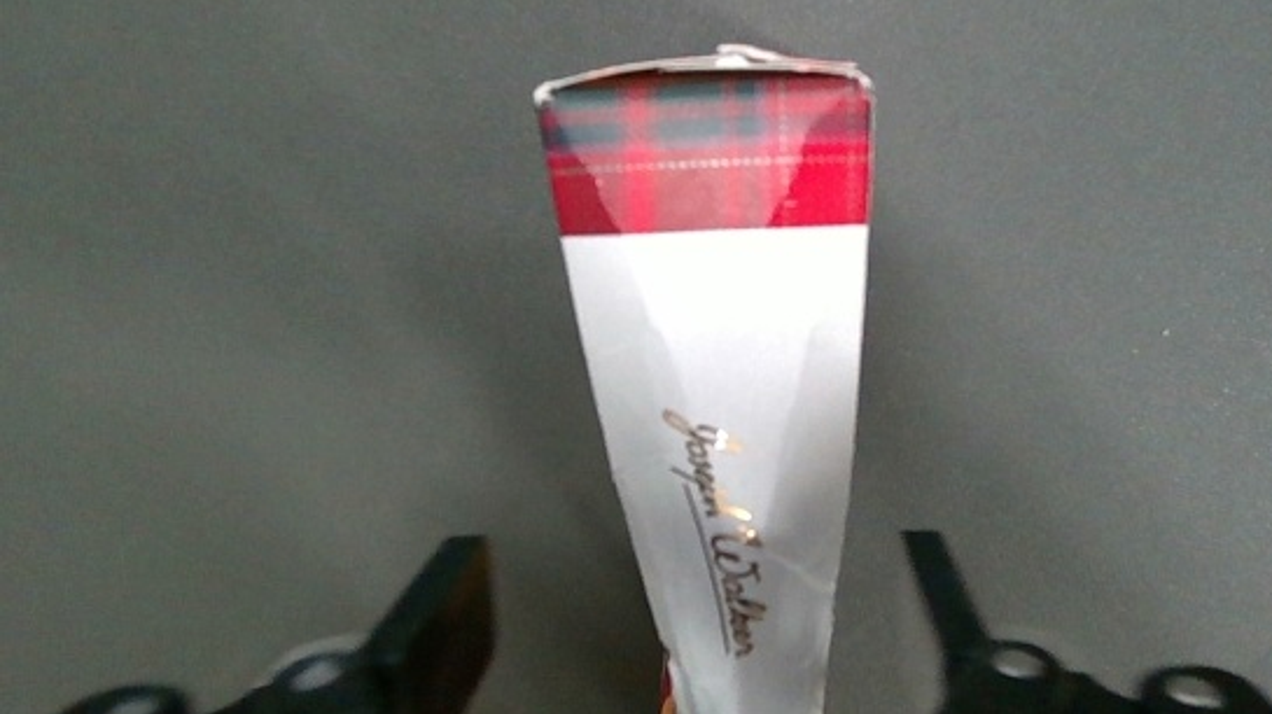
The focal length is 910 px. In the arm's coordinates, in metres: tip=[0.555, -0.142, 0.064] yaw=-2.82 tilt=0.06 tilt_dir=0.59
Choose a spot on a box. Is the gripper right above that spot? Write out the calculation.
Box: pixel (713, 330)
Going straight down, the gripper lands at: (686, 558)
Gap right in the image ≈ 0.011 m
Gap up in the image ≈ 0.054 m
Image right, in the arm's axes = (cos(yaw), sin(yaw)) = (cos(-2.82), sin(-2.82)) = (-0.949, -0.316)
Image up, in the arm's axes = (-sin(yaw), cos(yaw)) = (0.316, -0.949)
Move = gap right · image right + gap up · image up = 0.011 · (-0.949, -0.316) + 0.054 · (0.316, -0.949) = (0.007, -0.055) m
New position = tip + move = (0.555, -0.142) + (0.007, -0.055) = (0.562, -0.197) m
Length of the move = √(0.007² + (-0.055)²) = 0.055 m
Lined up (within 0.02 m)? 0.055 ≥ 0.02, so no
